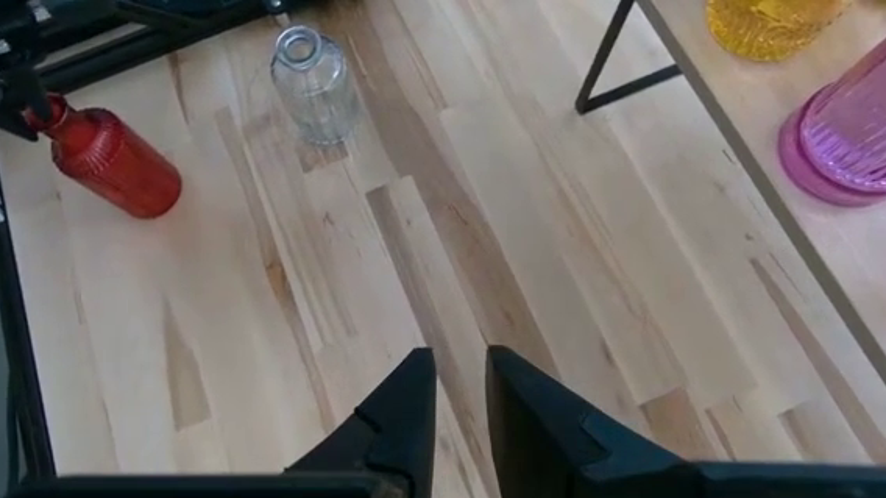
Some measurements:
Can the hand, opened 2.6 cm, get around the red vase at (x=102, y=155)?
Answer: no
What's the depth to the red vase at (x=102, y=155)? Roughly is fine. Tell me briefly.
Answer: Depth: 37 cm.
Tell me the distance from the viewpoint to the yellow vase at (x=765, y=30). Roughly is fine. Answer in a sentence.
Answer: It's roughly 27 cm from the lens.
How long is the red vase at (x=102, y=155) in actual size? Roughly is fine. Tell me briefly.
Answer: Somewhere around 12 cm.
